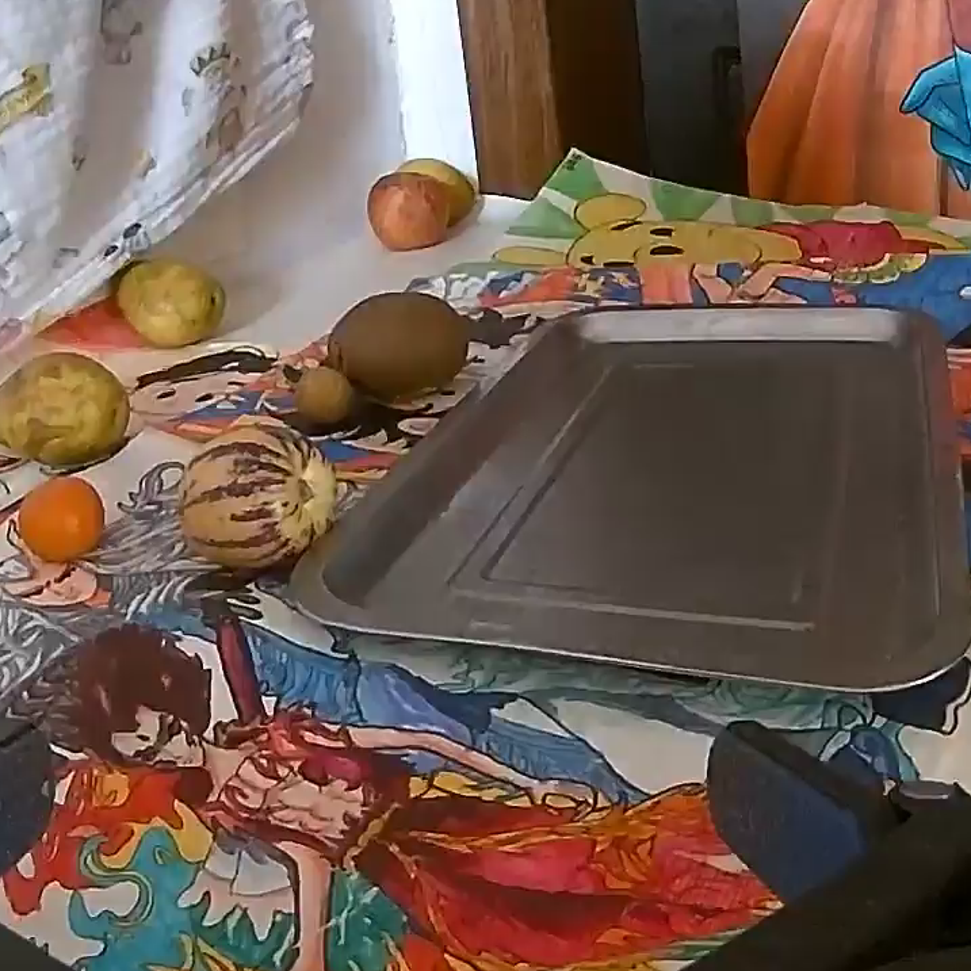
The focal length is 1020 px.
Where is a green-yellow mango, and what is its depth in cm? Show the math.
Position in the image: (54, 406)
Endpoints: (33, 461), (93, 359)
Apparent size = √((93 − 33)² + (461 − 359)²) = 118 px
Actual size ≈ 5.3 cm
Depth = focal length × actual size ÷ apparent size = 1020 × 5.3 ÷ 118 = 45.8 cm
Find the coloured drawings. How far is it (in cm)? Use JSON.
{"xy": [316, 814], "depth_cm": 23.8}
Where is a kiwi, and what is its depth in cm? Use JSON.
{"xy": [400, 346], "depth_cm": 46.1}
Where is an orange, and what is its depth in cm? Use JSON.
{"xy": [61, 519], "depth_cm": 36.3}
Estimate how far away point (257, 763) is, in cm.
25.7
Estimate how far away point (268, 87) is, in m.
0.664
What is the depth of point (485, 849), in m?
0.218
